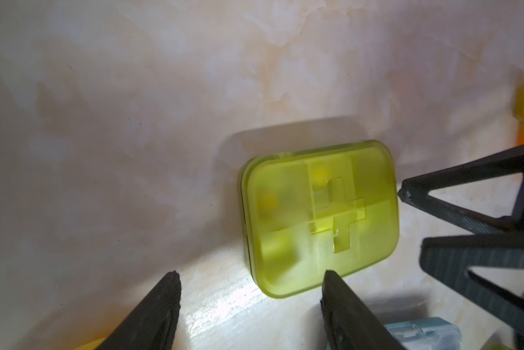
Robot, how far are your fingertips from the rectangular yellow-green translucent plastic pillbox @ (319, 201)? Round it.
Approximately 2 inches.
